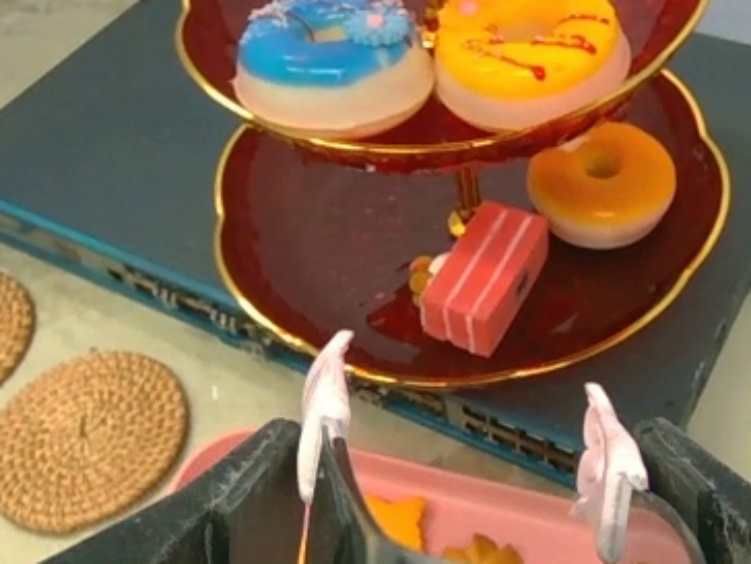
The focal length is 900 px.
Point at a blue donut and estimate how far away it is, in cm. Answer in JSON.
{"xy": [331, 32], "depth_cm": 30.0}
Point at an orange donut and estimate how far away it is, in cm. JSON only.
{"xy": [599, 176], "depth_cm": 40.9}
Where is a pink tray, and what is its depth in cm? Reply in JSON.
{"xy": [514, 515], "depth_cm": 39.2}
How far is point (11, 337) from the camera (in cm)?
47.5
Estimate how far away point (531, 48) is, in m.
0.301
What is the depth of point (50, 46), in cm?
65.0
